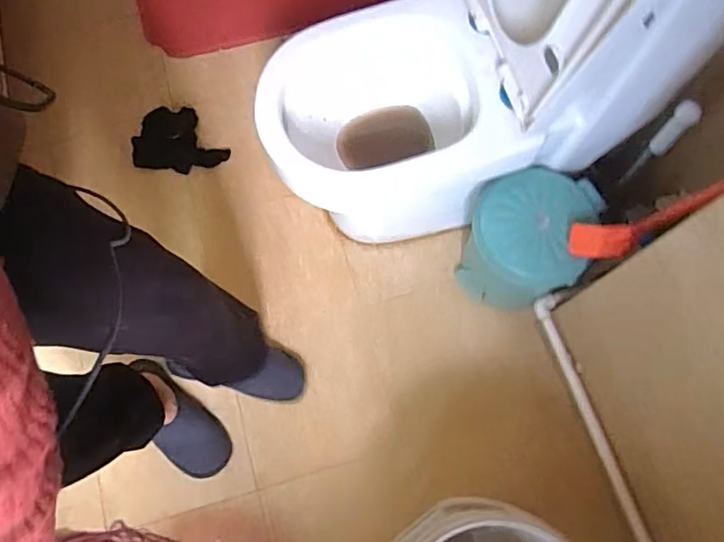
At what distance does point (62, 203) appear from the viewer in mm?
565

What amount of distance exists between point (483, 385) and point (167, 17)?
4.361ft

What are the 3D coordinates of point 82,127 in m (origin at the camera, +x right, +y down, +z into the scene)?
(-0.660, -0.338, 1.307)

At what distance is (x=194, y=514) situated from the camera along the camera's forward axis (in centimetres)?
106.9

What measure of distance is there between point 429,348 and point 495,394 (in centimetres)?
16.1

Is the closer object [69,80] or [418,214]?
[418,214]

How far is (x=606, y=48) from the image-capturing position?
2.199ft

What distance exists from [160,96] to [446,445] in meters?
1.041

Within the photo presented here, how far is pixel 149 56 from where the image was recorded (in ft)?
4.601

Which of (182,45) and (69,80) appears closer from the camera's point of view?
(69,80)

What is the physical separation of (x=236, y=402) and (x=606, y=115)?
853mm

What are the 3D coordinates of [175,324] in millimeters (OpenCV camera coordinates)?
(-238, 69, 707)

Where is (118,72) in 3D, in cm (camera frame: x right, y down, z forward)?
(-60.7, -49.5, 138.1)

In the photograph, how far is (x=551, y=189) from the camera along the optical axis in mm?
954

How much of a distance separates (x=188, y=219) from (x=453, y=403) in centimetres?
70.7

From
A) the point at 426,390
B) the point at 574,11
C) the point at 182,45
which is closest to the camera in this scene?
the point at 574,11

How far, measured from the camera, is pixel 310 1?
148.9cm

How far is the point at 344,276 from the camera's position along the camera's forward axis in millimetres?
1221

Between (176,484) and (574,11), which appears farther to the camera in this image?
(176,484)

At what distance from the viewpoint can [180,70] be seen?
1.369 m

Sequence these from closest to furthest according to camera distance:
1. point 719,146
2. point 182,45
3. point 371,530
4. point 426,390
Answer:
1. point 719,146
2. point 371,530
3. point 426,390
4. point 182,45

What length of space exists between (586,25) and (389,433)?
780 mm

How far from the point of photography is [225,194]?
126.4cm
